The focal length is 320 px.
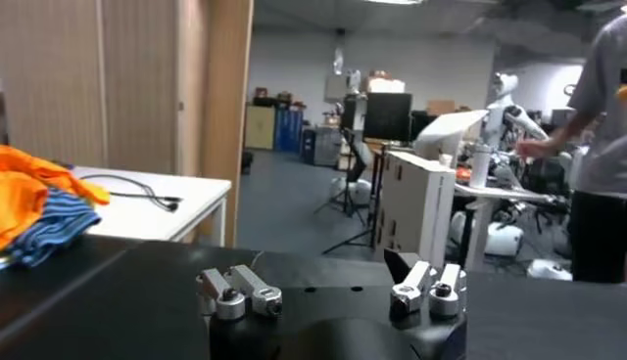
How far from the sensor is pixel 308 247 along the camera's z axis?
2.549 metres

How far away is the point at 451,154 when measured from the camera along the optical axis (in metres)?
2.367

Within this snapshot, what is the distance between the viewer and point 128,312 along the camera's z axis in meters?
0.416

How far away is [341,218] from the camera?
3.338 meters

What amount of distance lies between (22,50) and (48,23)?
8.40 inches

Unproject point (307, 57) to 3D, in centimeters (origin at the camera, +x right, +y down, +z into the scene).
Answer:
(-14.7, -263.6, 685.4)

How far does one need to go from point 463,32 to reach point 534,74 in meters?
1.659

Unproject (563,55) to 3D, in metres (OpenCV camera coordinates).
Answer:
(4.955, -2.489, 6.316)

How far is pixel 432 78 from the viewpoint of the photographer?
21.904ft

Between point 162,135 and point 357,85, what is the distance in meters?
2.596

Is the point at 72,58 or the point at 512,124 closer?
the point at 72,58

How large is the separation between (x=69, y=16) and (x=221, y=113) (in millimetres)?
958

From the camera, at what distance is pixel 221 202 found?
3.723 ft

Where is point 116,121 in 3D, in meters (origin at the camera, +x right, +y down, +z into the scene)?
(-1.174, -0.350, 1.895)

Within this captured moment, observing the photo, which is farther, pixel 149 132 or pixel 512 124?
pixel 512 124

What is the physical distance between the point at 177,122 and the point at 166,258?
4.640ft

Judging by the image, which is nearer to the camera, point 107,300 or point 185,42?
point 107,300

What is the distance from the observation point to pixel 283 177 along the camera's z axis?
501.2 cm

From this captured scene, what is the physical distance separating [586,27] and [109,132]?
8246 mm

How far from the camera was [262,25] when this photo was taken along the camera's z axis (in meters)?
6.808

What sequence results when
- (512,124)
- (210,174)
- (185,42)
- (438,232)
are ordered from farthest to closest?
1. (512,124)
2. (210,174)
3. (185,42)
4. (438,232)

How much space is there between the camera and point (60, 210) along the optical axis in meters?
0.554

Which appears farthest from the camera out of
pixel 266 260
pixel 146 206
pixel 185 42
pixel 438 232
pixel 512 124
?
pixel 512 124
